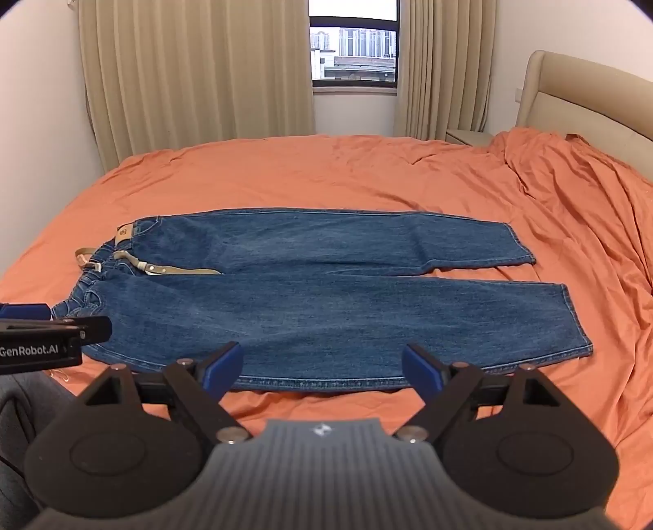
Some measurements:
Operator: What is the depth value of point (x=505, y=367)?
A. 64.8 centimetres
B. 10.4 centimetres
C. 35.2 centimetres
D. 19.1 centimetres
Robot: C. 35.2 centimetres
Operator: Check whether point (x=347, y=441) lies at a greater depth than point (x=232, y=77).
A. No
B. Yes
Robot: A. No
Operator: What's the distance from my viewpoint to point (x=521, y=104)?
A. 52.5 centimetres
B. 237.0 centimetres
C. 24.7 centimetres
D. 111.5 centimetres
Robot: D. 111.5 centimetres
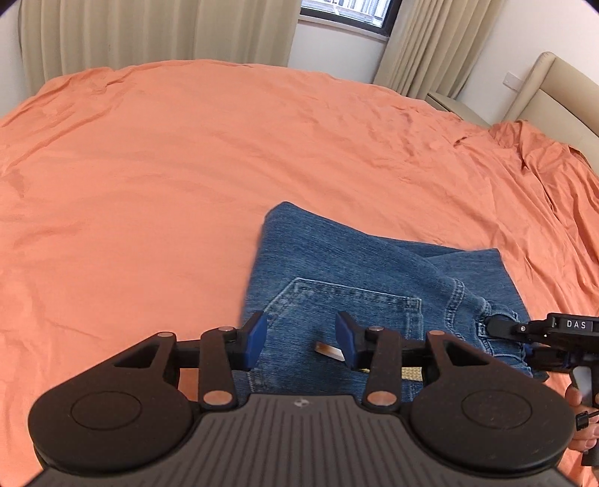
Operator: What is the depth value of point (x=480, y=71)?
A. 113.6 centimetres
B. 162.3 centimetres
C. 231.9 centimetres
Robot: A. 113.6 centimetres
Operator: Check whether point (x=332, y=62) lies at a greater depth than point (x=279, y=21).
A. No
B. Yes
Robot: B. Yes
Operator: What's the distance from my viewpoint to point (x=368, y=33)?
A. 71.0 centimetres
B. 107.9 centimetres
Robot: B. 107.9 centimetres
